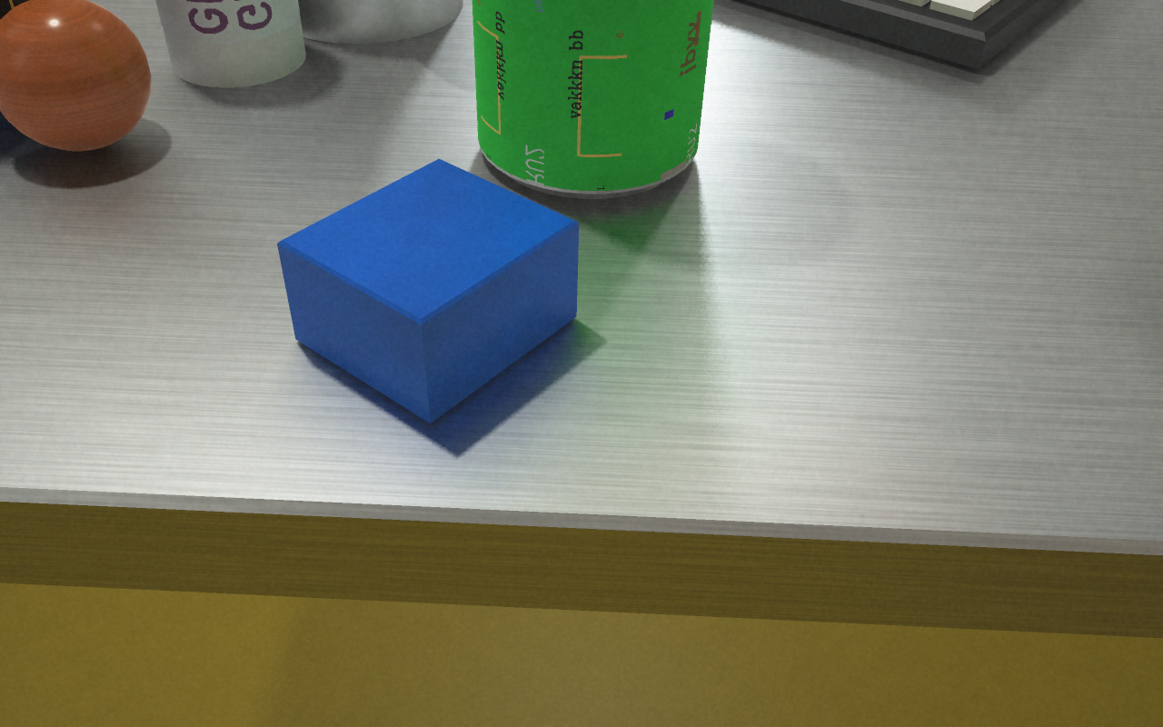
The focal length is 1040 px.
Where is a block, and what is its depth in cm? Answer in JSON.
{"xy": [432, 284], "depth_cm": 21.3}
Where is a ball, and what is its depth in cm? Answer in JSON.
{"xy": [71, 74], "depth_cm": 27.9}
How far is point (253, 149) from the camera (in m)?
0.311
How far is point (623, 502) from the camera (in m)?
0.206
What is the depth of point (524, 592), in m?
0.216
